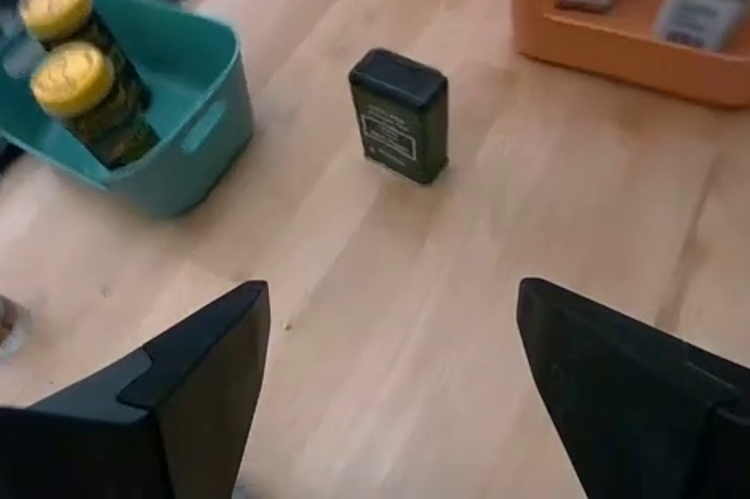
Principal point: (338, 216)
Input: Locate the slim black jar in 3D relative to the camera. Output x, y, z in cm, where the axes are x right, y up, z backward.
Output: (3.7, 6.1, -31.9)
